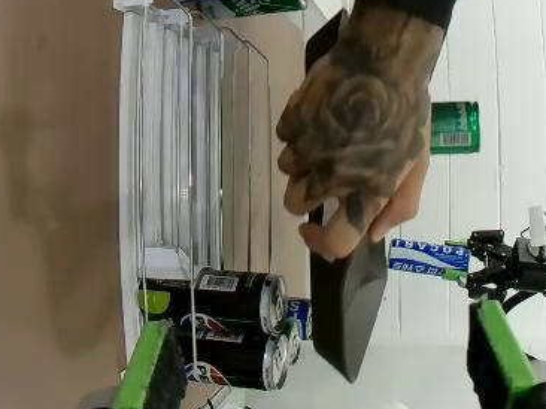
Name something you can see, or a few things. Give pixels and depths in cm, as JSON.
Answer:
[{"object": "blue can", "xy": [428, 254], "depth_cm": 82.8}]

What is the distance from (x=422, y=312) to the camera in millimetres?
2086

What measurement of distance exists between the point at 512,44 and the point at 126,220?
75.20 inches

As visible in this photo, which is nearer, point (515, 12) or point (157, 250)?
point (157, 250)

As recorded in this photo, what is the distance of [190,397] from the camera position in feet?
2.120

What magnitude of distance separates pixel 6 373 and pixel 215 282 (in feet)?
0.663

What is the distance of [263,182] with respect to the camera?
2.947 feet

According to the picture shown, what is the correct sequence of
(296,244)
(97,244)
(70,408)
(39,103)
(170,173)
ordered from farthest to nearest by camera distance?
(296,244) > (170,173) > (97,244) > (70,408) > (39,103)

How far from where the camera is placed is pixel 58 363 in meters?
0.413

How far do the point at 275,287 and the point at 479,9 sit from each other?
6.188 ft

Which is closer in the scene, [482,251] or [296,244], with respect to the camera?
[482,251]

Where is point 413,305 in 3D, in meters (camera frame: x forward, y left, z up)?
(2.097, -0.555, -0.410)

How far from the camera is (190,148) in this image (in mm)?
626

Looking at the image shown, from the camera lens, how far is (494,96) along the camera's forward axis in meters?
1.976

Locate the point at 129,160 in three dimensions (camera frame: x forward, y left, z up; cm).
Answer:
(50.1, 13.7, 4.0)

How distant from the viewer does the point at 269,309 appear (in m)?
0.475

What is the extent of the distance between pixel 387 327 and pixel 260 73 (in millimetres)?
1532

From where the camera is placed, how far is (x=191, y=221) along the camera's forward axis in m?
0.632
